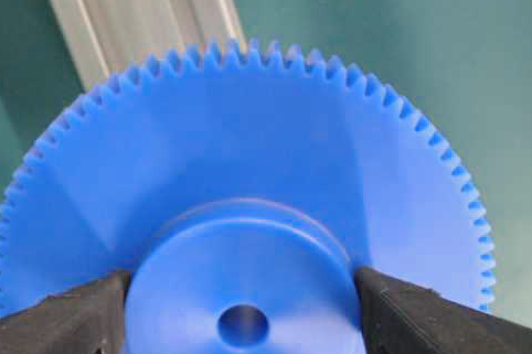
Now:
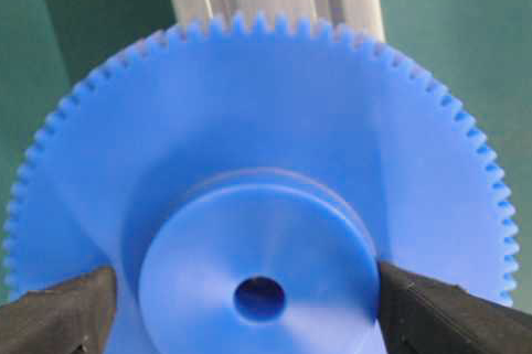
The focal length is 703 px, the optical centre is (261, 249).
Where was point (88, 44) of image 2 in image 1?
[22, 104]
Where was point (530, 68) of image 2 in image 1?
hidden
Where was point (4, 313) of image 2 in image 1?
on the gripper
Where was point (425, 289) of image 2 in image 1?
on the gripper
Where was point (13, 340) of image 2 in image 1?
on the gripper
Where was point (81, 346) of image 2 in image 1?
on the gripper
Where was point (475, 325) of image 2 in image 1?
on the gripper
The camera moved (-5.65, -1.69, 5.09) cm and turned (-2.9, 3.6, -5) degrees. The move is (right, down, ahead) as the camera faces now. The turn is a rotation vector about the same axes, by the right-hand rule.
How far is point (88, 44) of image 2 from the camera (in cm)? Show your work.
Match in image 1: (22, 104)
Lens distortion: small
Corrected for the turn = (22, 104) rotated by (2.9, -3.6, 5) degrees = (-16, 40)
Disparity in x = -16 - 88 = -104 px
Pixels from centre = -16 - 261 = -277 px
Depth = (focal length × move right - pixels from centre × move ahead) / disparity = (703 × (-5.65) - (-277) × 5.09) / (-104) = (-3971.95 - (-1409.93)) / (-104) = -2562.02 / (-104) = 24.6 cm
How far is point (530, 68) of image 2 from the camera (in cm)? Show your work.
Match in image 1: hidden, so can't triangulate
Estimated depth ≈ 23.7 cm
